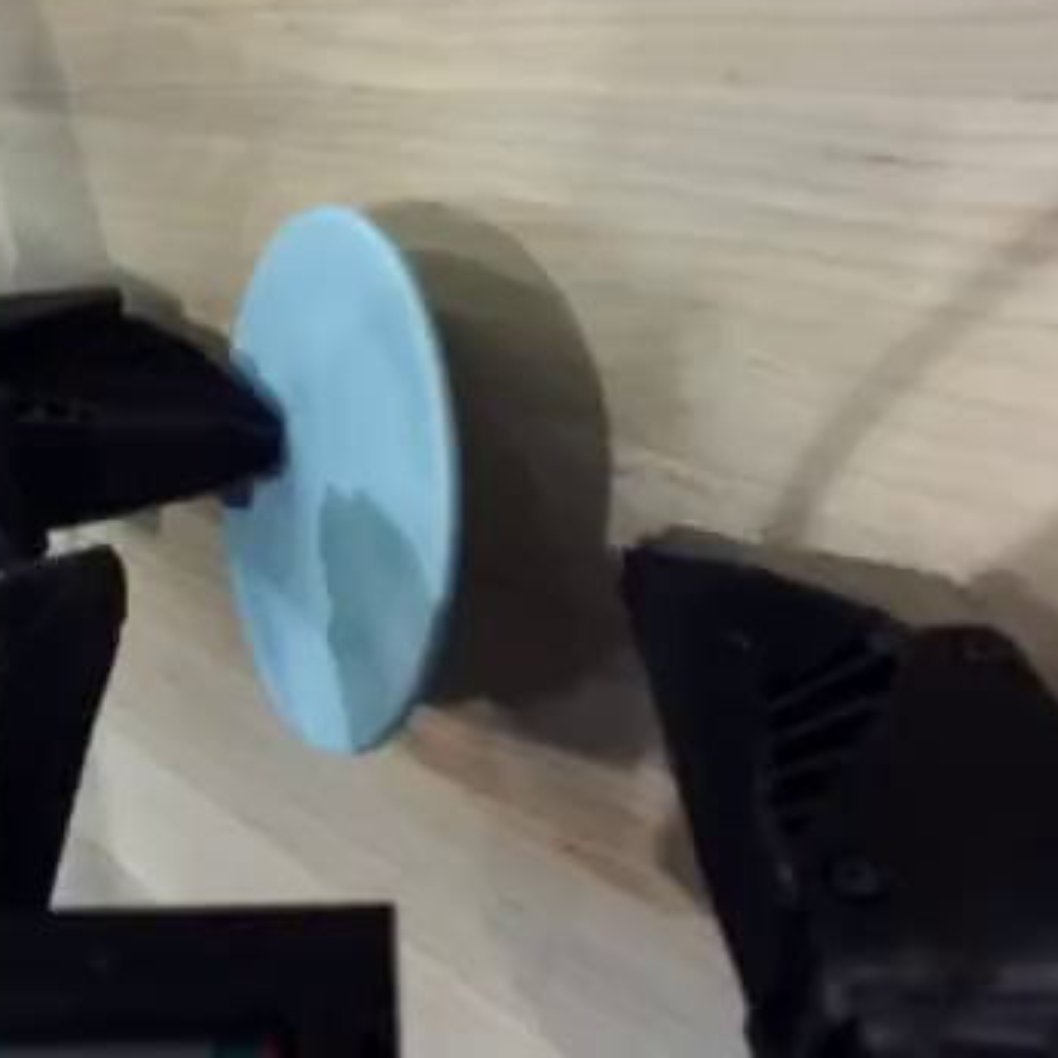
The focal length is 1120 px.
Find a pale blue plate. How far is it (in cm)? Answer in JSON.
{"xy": [340, 539], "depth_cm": 23.3}
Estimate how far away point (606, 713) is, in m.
0.227
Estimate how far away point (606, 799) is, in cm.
23.0
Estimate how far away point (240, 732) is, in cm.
30.9
